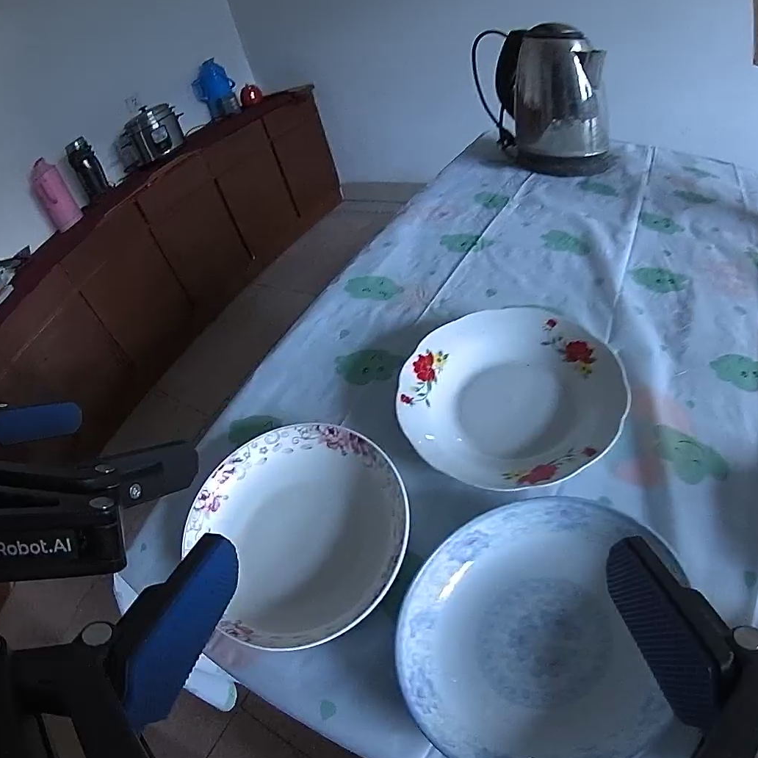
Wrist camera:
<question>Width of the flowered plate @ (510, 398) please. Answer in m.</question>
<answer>Around 0.178 m.</answer>
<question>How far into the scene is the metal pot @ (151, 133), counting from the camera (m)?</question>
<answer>Around 1.402 m.</answer>
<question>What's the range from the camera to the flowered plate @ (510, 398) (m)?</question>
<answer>Around 0.361 m.</answer>
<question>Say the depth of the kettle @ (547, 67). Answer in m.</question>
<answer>Around 0.508 m.</answer>
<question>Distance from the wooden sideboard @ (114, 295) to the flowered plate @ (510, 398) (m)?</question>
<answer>Around 1.779 m.</answer>
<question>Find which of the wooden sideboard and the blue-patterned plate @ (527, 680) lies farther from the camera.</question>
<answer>The wooden sideboard.</answer>
